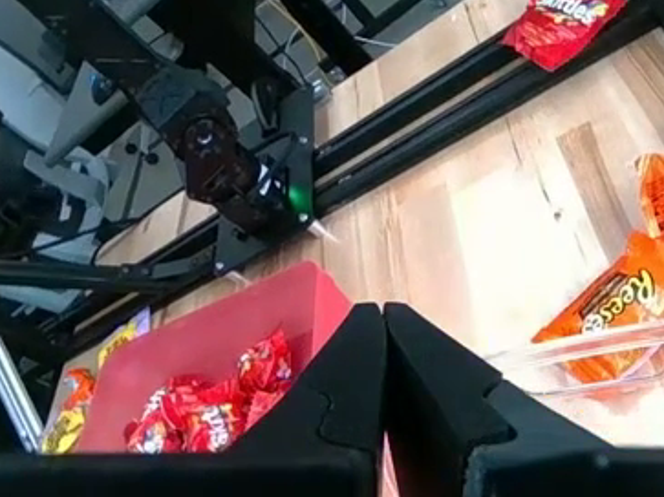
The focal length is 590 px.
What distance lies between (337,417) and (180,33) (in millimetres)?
959

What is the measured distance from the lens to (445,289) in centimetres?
41.9

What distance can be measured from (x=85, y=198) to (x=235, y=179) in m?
1.583

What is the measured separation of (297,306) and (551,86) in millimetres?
258

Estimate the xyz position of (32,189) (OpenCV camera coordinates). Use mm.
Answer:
(-923, -183, 1809)

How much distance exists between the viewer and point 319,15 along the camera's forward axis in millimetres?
1471

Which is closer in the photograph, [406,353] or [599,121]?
[406,353]

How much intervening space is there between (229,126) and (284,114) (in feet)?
0.564

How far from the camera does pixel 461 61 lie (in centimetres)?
50.6

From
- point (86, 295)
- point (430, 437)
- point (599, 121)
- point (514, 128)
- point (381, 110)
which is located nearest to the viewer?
point (430, 437)

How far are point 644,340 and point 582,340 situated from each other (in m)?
0.030

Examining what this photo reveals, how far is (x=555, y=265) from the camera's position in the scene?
37.1 cm

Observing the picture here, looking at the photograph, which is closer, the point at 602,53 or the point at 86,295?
the point at 602,53

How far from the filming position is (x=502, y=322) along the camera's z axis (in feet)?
1.234

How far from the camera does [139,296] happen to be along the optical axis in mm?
679

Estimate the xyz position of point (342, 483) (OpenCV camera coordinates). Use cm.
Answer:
(0.1, 1.4, 3.5)

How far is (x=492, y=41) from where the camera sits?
49.1 cm

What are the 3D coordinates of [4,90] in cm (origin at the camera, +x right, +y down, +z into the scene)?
(-165.4, -80.0, 294.6)

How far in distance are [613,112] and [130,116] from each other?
32.48 inches

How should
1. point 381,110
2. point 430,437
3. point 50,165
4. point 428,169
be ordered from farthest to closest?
1. point 50,165
2. point 381,110
3. point 428,169
4. point 430,437

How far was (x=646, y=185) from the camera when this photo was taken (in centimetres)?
32.2

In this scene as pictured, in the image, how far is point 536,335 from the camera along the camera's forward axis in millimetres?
345

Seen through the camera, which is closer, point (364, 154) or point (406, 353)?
point (406, 353)
